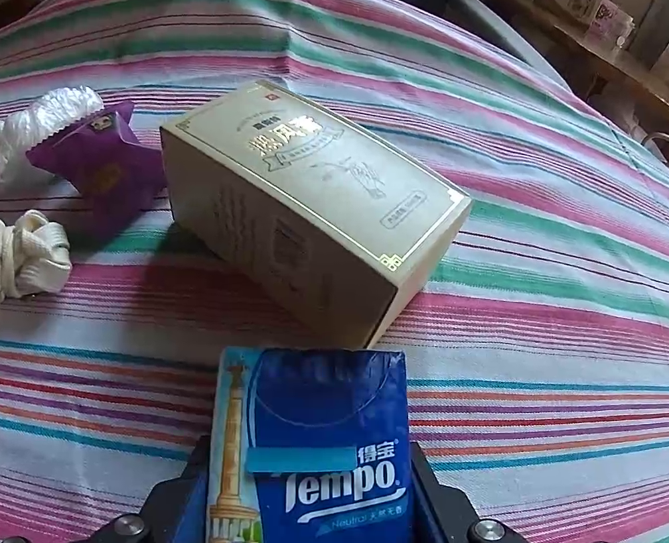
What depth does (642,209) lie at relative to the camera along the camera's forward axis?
0.27 m

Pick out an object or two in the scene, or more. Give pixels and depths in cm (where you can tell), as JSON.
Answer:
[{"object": "purple packet", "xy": [99, 163], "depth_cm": 14.2}, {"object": "cream carton", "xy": [311, 204], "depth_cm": 11.2}, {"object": "blue Tempo tissue pack", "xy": [330, 475], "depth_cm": 8.8}, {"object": "knotted white lace", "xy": [9, 263]}]

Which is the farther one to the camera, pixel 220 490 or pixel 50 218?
pixel 50 218

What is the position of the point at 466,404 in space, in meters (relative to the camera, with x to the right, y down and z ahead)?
(0.049, 0.047, 0.138)

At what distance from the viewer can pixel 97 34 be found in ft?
0.79

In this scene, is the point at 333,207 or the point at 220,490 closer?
the point at 220,490

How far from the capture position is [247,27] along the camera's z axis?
252 millimetres

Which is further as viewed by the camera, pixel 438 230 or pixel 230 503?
pixel 438 230

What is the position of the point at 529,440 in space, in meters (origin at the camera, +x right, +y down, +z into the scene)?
(0.076, 0.061, 0.133)

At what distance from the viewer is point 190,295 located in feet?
0.47

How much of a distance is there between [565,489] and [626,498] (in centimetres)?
4.0

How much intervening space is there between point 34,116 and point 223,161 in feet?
0.38

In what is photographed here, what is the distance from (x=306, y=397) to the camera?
0.10 metres

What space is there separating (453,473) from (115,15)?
364 mm

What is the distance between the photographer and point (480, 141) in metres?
0.25

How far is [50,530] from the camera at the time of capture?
3.25 inches

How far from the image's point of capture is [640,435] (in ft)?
0.47

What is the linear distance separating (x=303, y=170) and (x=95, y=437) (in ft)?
0.35
